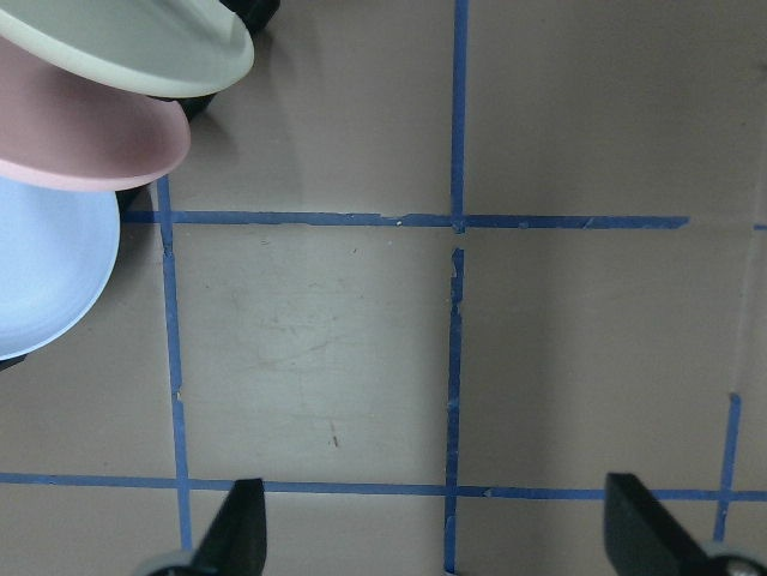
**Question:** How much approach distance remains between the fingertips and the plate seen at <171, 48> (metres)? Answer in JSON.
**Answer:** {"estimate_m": 0.177}

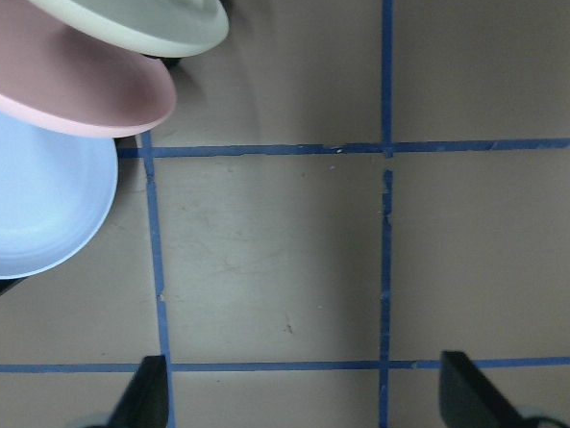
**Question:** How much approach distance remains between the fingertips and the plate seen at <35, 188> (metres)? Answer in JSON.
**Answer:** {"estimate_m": 0.257}

